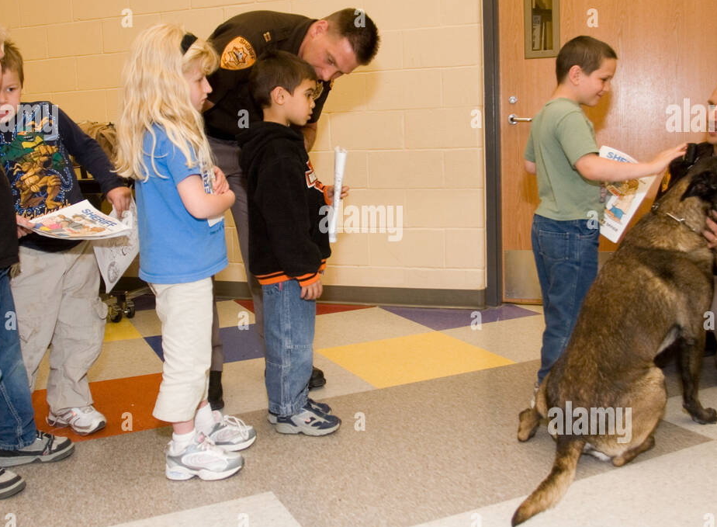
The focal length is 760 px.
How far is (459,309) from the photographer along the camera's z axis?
4442 mm

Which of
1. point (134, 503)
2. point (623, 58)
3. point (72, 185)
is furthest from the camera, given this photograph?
point (623, 58)

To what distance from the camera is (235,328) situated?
4193 millimetres

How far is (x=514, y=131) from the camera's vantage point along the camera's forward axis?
4370mm

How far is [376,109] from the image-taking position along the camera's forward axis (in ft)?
14.7

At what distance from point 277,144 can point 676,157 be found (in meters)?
1.29

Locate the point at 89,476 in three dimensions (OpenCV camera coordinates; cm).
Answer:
(-83, 66, 236)

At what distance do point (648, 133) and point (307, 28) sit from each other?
2.25 metres

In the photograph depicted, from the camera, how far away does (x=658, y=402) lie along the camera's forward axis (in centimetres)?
222

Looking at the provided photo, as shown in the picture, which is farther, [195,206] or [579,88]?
[579,88]

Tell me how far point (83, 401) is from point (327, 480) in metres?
1.03

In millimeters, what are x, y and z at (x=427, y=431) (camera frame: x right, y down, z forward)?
(239, 579, 2620)

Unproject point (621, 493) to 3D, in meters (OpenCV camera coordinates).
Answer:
(0.73, 0.64, 2.11)

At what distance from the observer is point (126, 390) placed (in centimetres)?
318

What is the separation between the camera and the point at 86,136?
2730 millimetres

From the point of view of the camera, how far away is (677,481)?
7.12 feet

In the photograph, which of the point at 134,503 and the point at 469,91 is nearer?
the point at 134,503

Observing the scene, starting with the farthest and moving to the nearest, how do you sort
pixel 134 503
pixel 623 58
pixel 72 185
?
pixel 623 58 → pixel 72 185 → pixel 134 503

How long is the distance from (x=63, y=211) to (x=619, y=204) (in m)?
1.90

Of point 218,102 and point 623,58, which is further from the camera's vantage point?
point 623,58

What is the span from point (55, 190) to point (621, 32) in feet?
10.1

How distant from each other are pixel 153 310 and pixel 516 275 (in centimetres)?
222

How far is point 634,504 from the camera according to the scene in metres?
2.04
